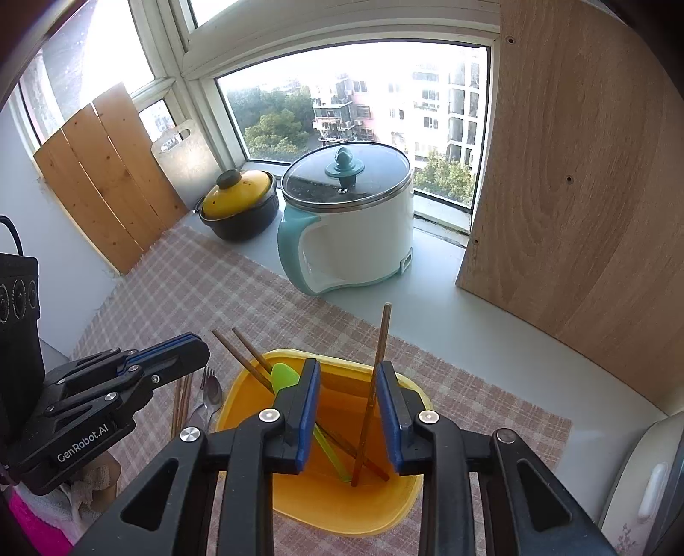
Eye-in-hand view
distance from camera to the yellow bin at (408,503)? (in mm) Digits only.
117
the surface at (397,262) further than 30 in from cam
No
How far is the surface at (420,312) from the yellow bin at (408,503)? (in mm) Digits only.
260
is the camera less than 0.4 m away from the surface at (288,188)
Yes
